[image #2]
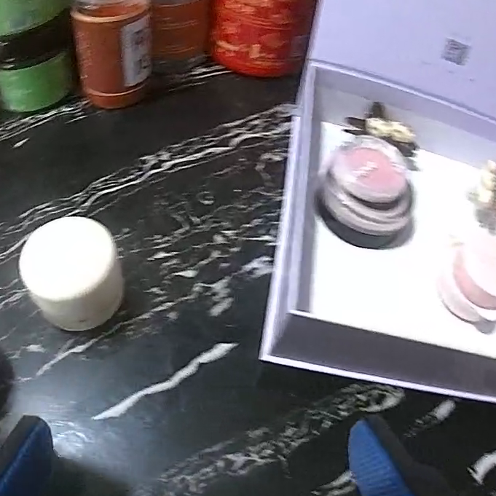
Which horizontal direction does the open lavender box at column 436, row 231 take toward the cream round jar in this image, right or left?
left
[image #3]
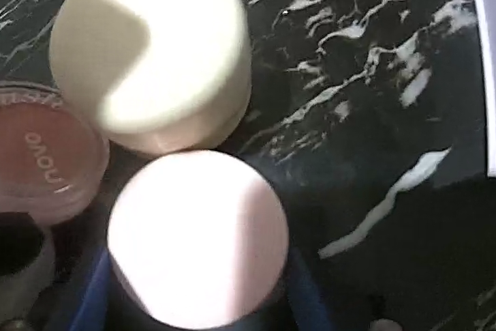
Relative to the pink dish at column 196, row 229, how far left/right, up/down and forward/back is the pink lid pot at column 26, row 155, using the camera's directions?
left 5.0 cm, up 2.0 cm and forward 0.5 cm
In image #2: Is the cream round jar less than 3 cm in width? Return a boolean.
false
